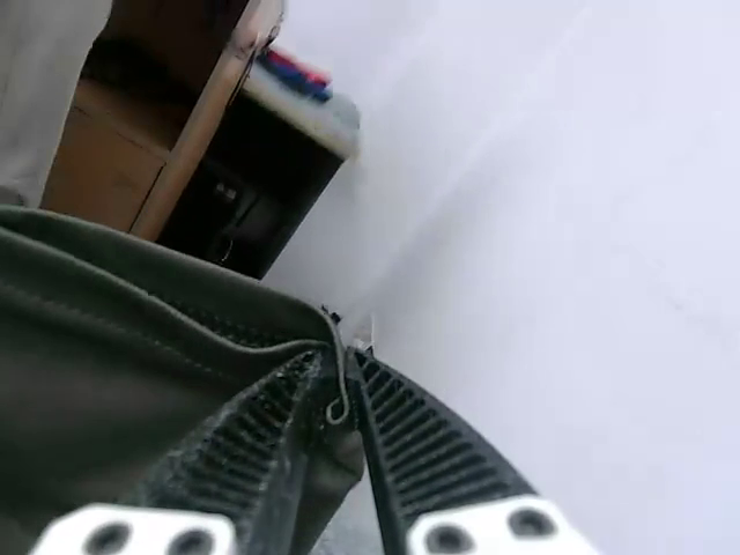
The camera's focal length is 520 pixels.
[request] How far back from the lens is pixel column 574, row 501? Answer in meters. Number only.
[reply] 0.515
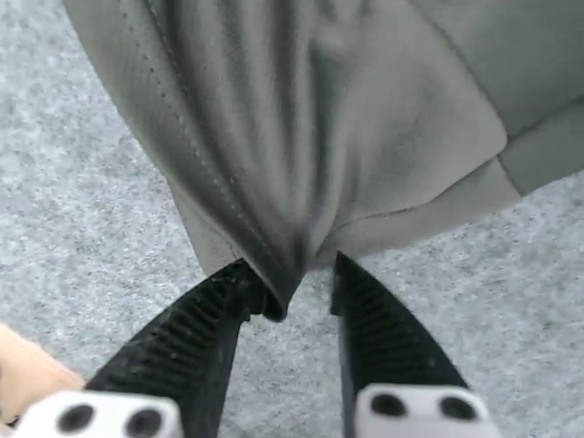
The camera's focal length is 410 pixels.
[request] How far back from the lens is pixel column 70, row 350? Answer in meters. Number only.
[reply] 0.169
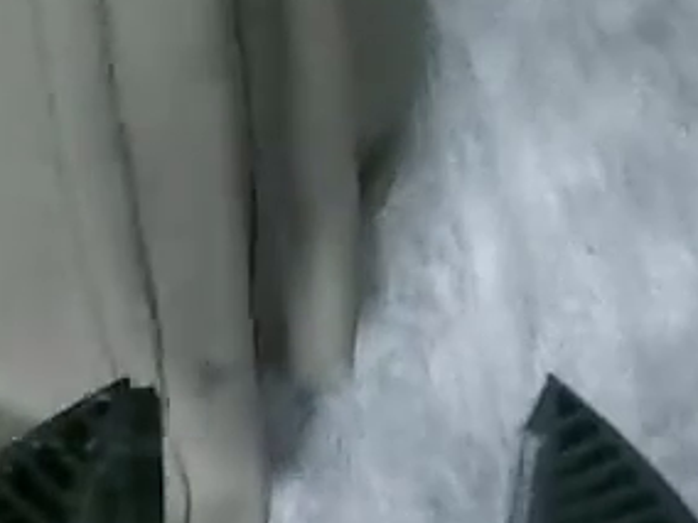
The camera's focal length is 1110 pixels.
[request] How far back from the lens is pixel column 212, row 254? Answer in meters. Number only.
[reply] 0.147
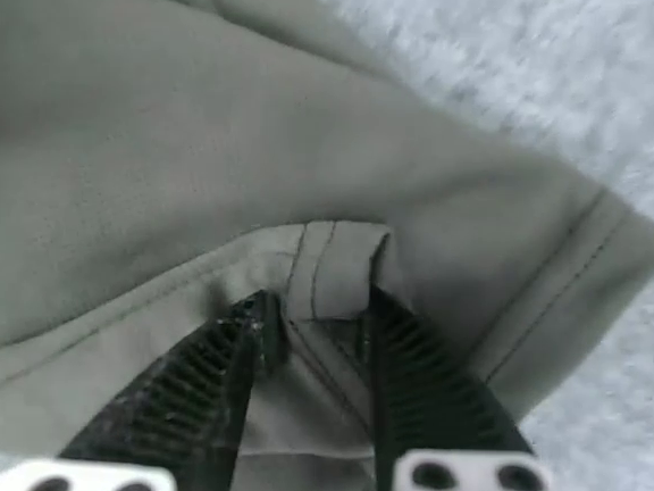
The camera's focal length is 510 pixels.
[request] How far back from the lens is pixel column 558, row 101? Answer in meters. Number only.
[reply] 0.131
